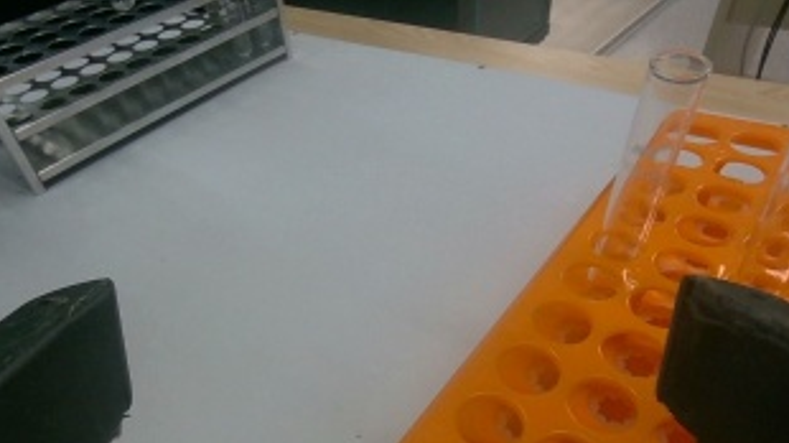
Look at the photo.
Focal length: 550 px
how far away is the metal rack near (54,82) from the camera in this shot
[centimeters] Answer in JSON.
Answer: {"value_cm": 35.2}
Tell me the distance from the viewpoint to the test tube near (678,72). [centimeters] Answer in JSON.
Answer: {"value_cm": 14.4}
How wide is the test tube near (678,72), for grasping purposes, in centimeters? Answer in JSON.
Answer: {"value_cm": 1.4}
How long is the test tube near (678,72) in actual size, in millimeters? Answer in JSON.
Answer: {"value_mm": 71}
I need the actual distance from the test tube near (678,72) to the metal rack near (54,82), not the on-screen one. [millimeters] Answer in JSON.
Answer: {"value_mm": 356}
